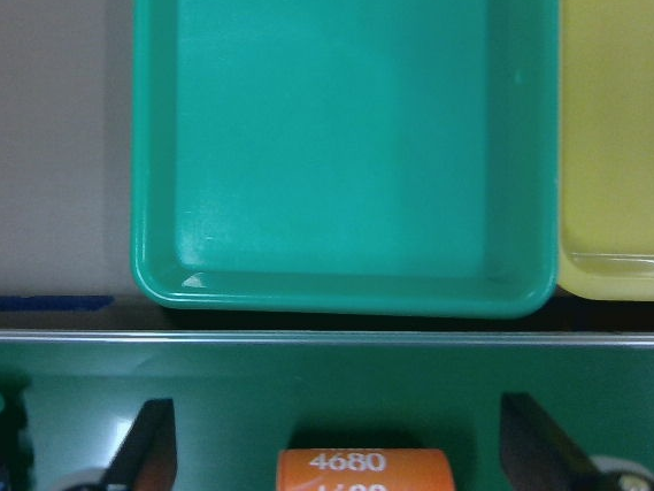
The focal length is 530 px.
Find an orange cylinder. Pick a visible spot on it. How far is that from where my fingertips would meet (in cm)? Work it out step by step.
Where the fingertips would meet: pixel (333, 407), depth ≈ 16.0 cm
Orange cylinder: pixel (304, 468), depth ≈ 24.7 cm
Forward = object depth - fingertip depth = 24.7 - 16.0 = 8.7 cm
Right of the fingertips ≈ -0.7 cm
Down from the fingertips ≈ 6.0 cm
Straight-line distance = √(forward² + right² + down²) = √(8.7² + (-0.7)² + 6.0²) = 10.6 cm
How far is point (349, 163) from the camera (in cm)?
33.8
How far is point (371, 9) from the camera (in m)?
0.34
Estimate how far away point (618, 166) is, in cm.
33.5
